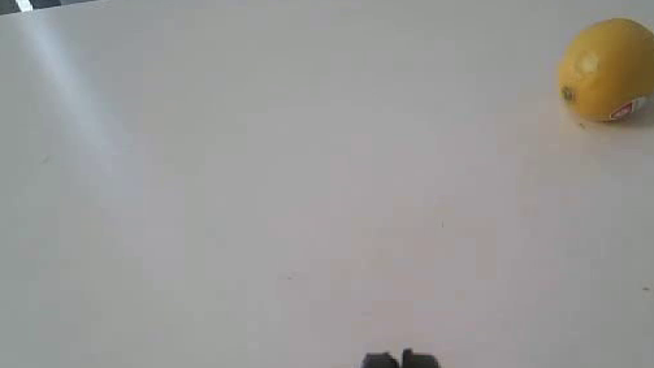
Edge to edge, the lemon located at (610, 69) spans 0.055 metres.
